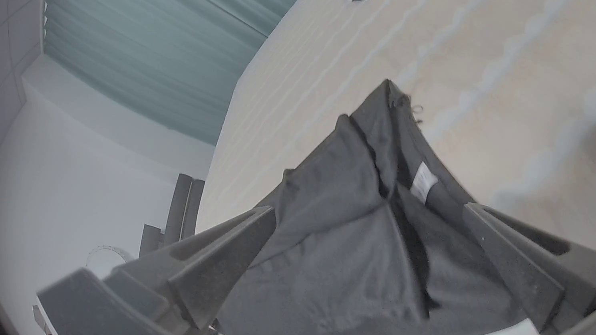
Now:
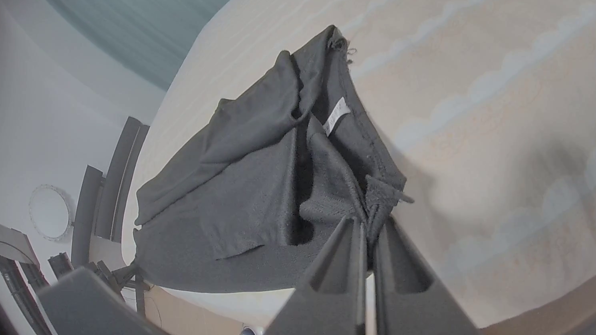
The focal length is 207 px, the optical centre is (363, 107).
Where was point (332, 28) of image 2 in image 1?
[388, 83]
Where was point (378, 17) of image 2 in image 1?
[434, 65]
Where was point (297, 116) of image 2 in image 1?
[385, 194]
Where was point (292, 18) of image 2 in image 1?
[334, 71]
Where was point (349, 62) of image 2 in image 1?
[418, 121]
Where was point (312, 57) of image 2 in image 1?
[376, 119]
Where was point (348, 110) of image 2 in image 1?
[435, 178]
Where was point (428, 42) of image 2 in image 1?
[500, 90]
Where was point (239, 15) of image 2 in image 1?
[273, 68]
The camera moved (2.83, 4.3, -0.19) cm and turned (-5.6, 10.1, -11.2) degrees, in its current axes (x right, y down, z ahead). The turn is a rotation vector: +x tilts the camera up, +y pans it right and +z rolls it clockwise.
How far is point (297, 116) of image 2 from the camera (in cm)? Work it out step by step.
In image 1: (385, 194)
Lens distortion: small
Corrected for the turn = (385, 194) rotated by (5.6, -10.1, 11.2) degrees = (334, 170)
Shift in y = 170 - 116 = 54 px
Pixels from centre = 170 - 107 = 63 px
Depth = (focal length * move down - pixels from centre * move ahead) / shift = (207 * 4.3 - 63 * (-0.19)) / 54 = (890.1 - (-11.97)) / 54 = 902.07 / 54 = 16.7 cm
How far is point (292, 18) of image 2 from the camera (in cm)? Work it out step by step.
In image 1: (334, 71)
Lens distortion: too large to triangulate
Depth ≈ 31.4 cm
